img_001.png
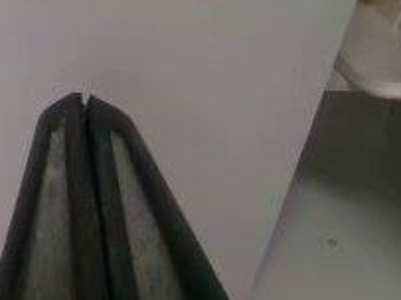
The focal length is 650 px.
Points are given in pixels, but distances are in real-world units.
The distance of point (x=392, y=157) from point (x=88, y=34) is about 563 mm.
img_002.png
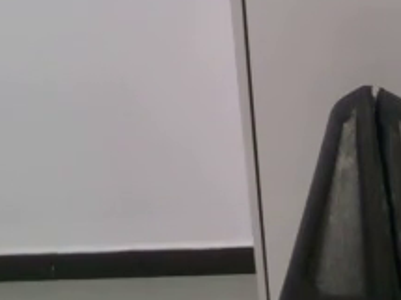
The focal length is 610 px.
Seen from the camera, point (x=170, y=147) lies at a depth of 1040 mm.
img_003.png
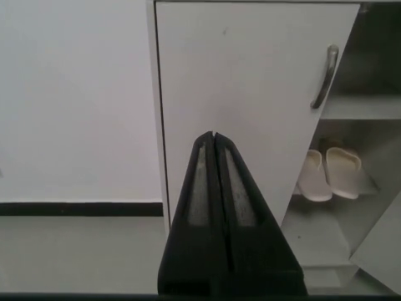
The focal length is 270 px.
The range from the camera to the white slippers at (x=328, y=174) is 713 mm.
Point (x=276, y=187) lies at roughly 562 mm from the camera.
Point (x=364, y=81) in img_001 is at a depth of 579 mm.
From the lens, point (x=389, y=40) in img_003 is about 674 mm away.
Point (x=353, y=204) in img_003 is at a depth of 799 mm.
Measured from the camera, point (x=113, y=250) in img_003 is 941 mm away.
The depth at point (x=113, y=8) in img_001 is 417 mm.
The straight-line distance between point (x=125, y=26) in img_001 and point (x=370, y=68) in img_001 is 246 mm.
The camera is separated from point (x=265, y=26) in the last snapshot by 360 mm.
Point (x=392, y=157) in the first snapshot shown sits 892 mm from the camera.
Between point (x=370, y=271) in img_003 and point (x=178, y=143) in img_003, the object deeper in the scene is point (x=370, y=271) in img_003.
